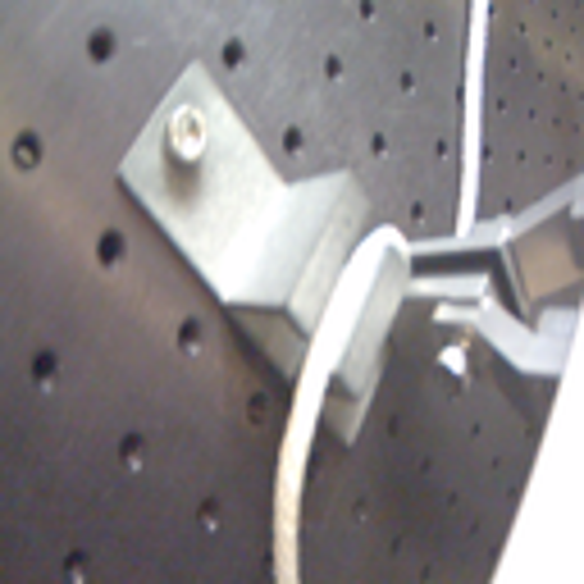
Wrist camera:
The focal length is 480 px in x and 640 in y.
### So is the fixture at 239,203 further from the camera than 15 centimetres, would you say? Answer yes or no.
No.

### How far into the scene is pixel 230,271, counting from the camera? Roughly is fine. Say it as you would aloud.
Eleven centimetres.

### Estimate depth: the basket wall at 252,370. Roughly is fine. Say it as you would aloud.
Not in this picture.

